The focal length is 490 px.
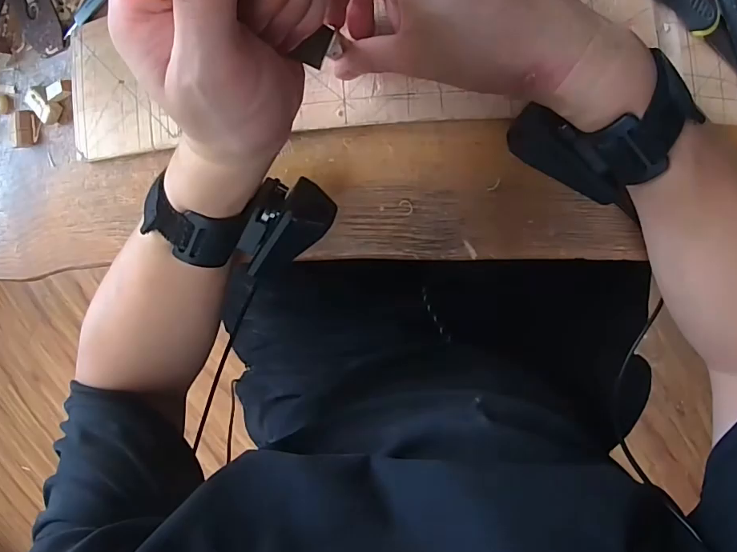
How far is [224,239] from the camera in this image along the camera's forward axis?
0.827 feet

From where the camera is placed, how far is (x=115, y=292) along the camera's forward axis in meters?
0.271

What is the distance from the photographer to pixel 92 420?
0.273 m

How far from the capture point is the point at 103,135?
32.2 centimetres

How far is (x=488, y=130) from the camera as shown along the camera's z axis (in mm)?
282

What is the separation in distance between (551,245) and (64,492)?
34.2 centimetres

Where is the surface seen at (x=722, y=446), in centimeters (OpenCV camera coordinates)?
(21.3, 10.0, 22.3)

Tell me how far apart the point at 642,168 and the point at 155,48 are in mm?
207

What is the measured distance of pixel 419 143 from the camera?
0.962 ft

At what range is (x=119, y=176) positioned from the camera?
0.344m

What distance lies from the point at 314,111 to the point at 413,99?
2.44 inches

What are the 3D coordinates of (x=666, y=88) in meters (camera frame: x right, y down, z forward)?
(0.134, -0.081, 0.177)

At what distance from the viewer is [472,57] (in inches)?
7.51

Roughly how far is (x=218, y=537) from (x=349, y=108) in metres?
0.261

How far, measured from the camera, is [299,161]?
0.310 metres

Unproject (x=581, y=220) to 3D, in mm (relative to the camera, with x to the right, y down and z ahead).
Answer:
(133, -34, 284)
